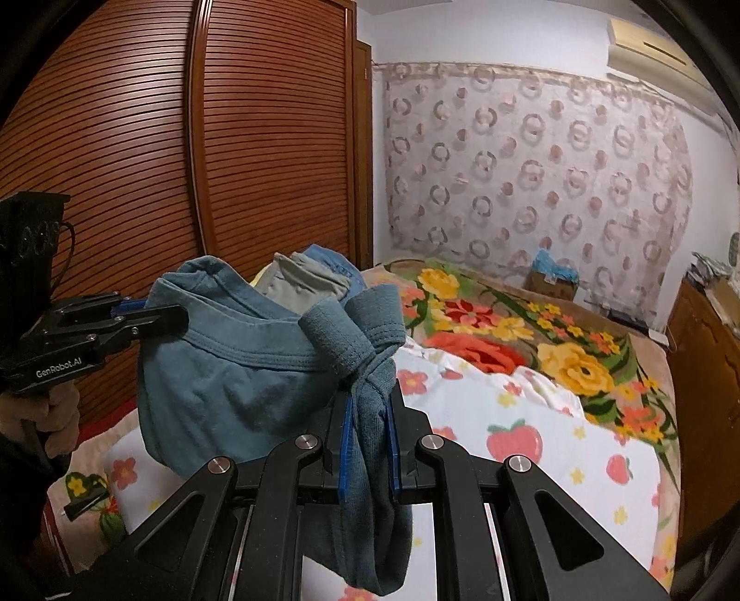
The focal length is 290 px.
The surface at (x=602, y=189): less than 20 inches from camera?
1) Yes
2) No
2) No
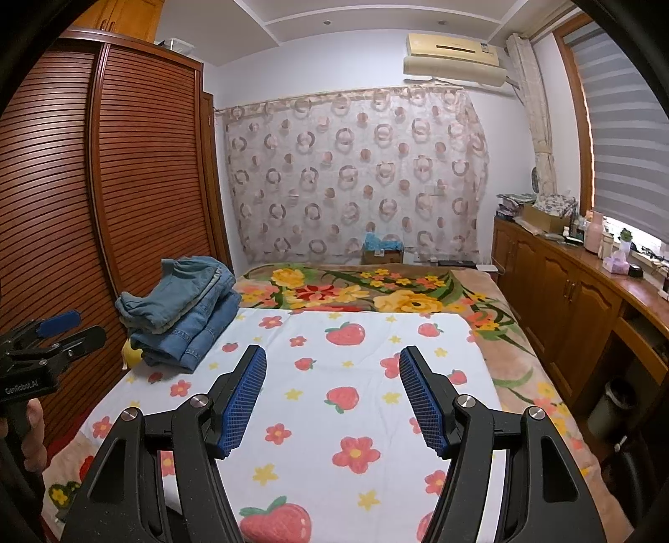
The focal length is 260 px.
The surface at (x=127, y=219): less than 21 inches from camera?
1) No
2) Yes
1) No
